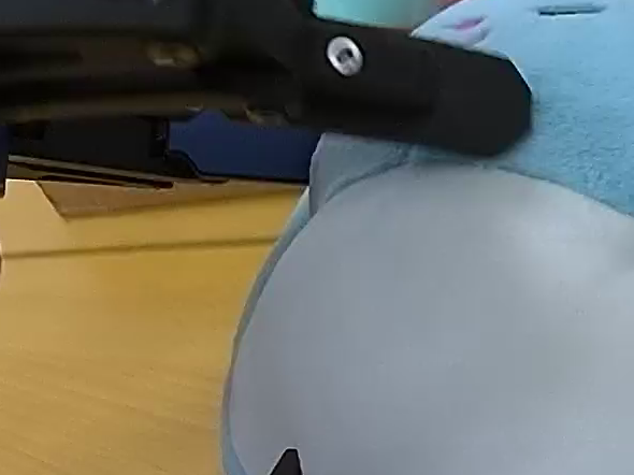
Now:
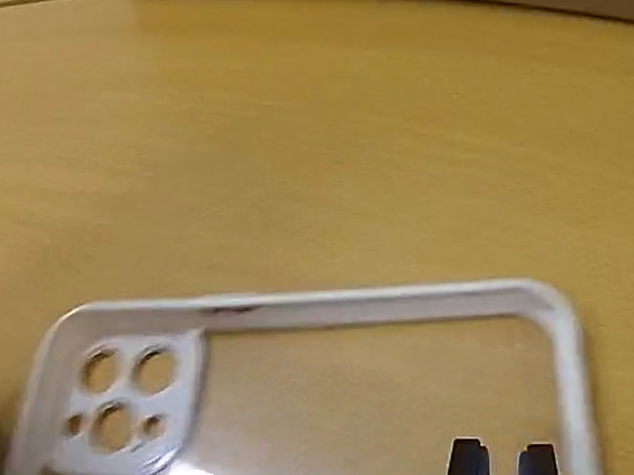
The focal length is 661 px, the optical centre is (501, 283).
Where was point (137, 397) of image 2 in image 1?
out of view
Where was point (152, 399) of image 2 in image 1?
out of view
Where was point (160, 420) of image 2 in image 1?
out of view
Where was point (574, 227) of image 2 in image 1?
out of view
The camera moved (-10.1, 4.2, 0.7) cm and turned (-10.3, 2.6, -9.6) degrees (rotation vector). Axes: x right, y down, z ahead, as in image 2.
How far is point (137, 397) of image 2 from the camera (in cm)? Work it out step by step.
In image 1: out of view, so can't triangulate
Depth ≈ 16.0 cm
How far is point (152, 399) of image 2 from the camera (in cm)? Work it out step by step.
In image 1: out of view, so can't triangulate
Depth ≈ 15.9 cm
